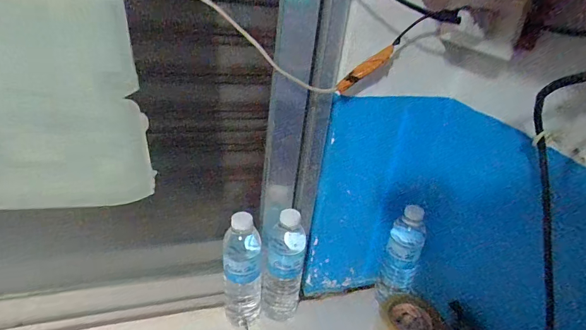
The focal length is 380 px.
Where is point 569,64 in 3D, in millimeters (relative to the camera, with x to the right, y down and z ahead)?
(285, -103, 391)

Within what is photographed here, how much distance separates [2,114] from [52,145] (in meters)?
0.062

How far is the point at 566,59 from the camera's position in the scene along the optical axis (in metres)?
0.399

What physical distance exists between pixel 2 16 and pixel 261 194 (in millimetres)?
392

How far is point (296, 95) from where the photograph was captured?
531mm

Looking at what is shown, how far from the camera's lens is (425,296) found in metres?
0.642

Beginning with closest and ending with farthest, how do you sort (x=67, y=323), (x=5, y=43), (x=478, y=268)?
(x=5, y=43)
(x=478, y=268)
(x=67, y=323)

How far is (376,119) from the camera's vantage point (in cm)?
59.7

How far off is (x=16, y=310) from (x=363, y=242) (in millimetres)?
568

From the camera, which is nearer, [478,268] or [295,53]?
[295,53]

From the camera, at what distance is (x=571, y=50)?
39.2 centimetres

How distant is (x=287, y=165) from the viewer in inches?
23.19

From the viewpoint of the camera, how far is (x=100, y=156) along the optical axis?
1.677 feet

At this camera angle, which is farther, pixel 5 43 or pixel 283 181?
pixel 283 181

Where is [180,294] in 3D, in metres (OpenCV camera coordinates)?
(-0.189, 0.217, 0.637)

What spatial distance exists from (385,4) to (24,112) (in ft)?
1.523

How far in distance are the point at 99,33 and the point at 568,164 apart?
21.80 inches

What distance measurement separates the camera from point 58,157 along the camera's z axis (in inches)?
19.59

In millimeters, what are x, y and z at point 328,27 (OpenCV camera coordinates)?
(48, -189, 523)

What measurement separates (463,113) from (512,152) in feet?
0.300

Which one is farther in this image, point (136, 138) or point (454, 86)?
point (454, 86)

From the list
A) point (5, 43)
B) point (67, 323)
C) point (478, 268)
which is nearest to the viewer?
point (5, 43)

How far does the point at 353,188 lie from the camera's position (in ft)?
2.136
